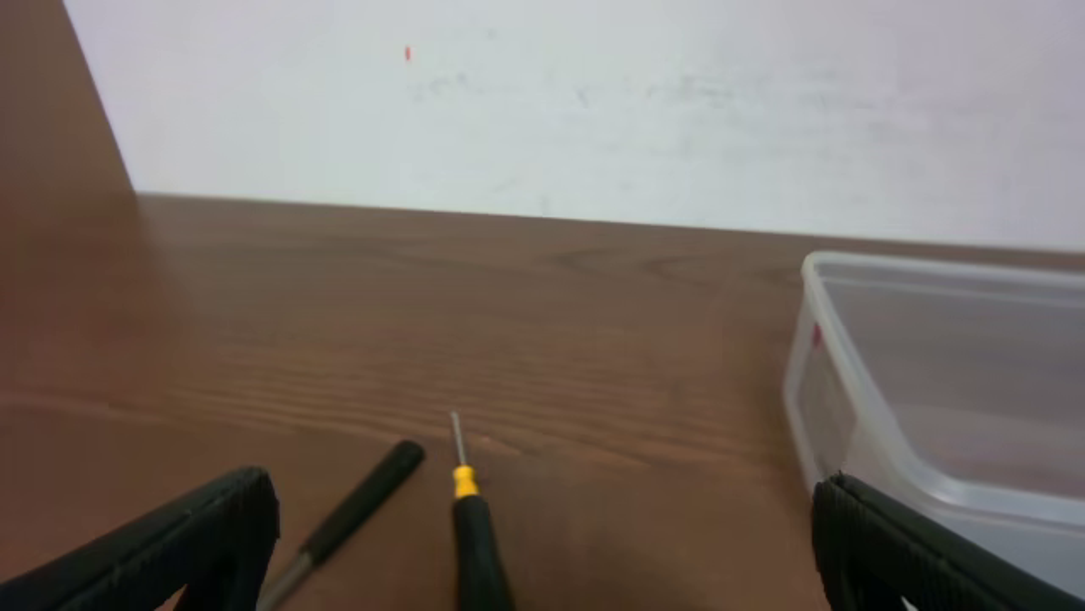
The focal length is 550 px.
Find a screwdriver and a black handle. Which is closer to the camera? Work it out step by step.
Screwdriver: at (477, 543), depth ≈ 25.8 cm
Black handle: at (404, 457), depth ≈ 30.9 cm
Depths: 25.8 < 30.9
Answer: screwdriver
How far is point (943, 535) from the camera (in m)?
0.071
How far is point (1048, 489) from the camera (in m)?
0.310
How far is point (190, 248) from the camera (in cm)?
53.3
